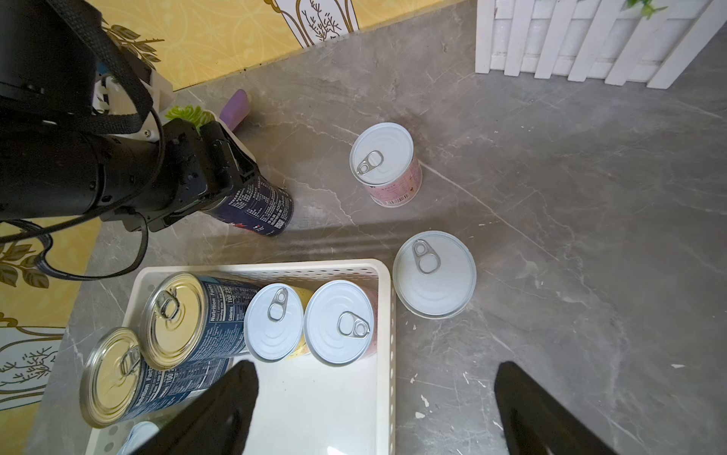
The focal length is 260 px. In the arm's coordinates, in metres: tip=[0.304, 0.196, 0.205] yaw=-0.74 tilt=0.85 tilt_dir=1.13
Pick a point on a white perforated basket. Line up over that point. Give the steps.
White perforated basket: pixel (387, 354)
Spot straight below the gripper: (432, 343)
Gap right in the image ≈ -0.026 m
Gap up in the image ≈ -0.004 m
Image right, in the arm's axes = (cos(yaw), sin(yaw)) = (cos(-0.74), sin(-0.74)) = (0.738, -0.674)
Image up, in the arm's axes = (-sin(yaw), cos(yaw)) = (0.674, 0.738)
Move = gap right × image right + gap up × image up = -0.026 × (0.738, -0.674) + (-0.004) × (0.674, 0.738) = (-0.022, 0.015) m
Goal = tip + move = (0.304, 0.196) + (-0.022, 0.015) = (0.282, 0.211) m
Length of the move = √((-0.022)² + 0.015²) = 0.027 m
Already lined up (within 0.02 m)? 0.027 ≥ 0.02, so no
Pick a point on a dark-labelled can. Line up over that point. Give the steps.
Dark-labelled can: pixel (260, 206)
Spot straight below the gripper: (432, 343)
Gap right in the image ≈ -0.190 m
Gap up in the image ≈ 0.144 m
Image right, in the arm's axes = (cos(yaw), sin(yaw)) = (cos(-0.74), sin(-0.74)) = (0.738, -0.674)
Image up, in the arm's axes = (-sin(yaw), cos(yaw)) = (0.674, 0.738)
Move = gap right × image right + gap up × image up = -0.190 × (0.738, -0.674) + 0.144 × (0.674, 0.738) = (-0.043, 0.234) m
Goal = tip + move = (0.304, 0.196) + (-0.043, 0.234) = (0.261, 0.430) m
Length of the move = √((-0.043)² + 0.234²) = 0.238 m
Already lined up (within 0.02 m)? 0.238 ≥ 0.02, so no
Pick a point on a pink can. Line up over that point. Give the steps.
Pink can: pixel (384, 163)
Spot straight below the gripper: (432, 343)
Gap right in the image ≈ -0.034 m
Gap up in the image ≈ 0.176 m
Image right, in the arm's axes = (cos(yaw), sin(yaw)) = (cos(-0.74), sin(-0.74)) = (0.738, -0.674)
Image up, in the arm's axes = (-sin(yaw), cos(yaw)) = (0.674, 0.738)
Move = gap right × image right + gap up × image up = -0.034 × (0.738, -0.674) + 0.176 × (0.674, 0.738) = (0.094, 0.153) m
Goal = tip + move = (0.304, 0.196) + (0.094, 0.153) = (0.398, 0.349) m
Length of the move = √(0.094² + 0.153²) = 0.180 m
Already lined up (within 0.02 m)? 0.180 ≥ 0.02, so no
